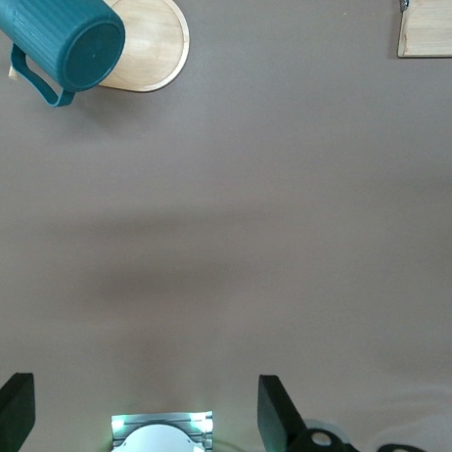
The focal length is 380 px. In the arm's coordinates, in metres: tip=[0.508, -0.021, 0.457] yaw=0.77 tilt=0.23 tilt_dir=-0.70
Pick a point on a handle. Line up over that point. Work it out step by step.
Handle: at (55, 100)
Going straight down, the gripper lands at: (158, 188)
Error right in the picture ≈ -0.095 m
Error up in the picture ≈ 0.126 m
Picture right, in the arm's axes = (cos(yaw), sin(yaw)) = (cos(0.77), sin(0.77)) = (0.718, 0.696)
Picture up, in the arm's axes = (-sin(yaw), cos(yaw)) = (-0.696, 0.718)
Move = error right × picture right + error up × picture up = -0.095 × (0.718, 0.696) + 0.126 × (-0.696, 0.718) = (-0.156, 0.024) m
Target = tip + move = (0.508, -0.021) + (-0.156, 0.024) = (0.352, 0.003) m
Distance to move = √((-0.156)² + 0.024²) = 0.158 m
Lined up before moving (within 0.02 m)? 0.158 ≥ 0.02, so no
